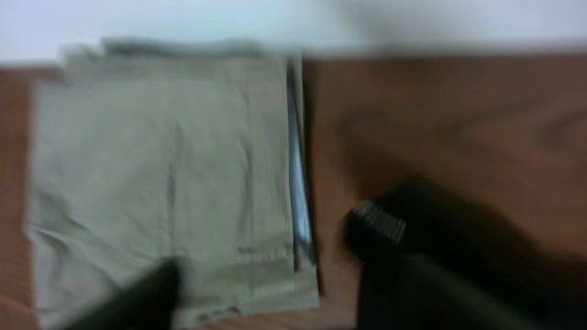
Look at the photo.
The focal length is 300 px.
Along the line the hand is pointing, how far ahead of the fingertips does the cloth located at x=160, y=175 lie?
17.2 cm
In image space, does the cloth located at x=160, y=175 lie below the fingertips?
No
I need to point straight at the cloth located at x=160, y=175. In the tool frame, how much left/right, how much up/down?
Left by 12.6 cm, down by 5.7 cm
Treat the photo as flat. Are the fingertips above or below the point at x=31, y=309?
Above
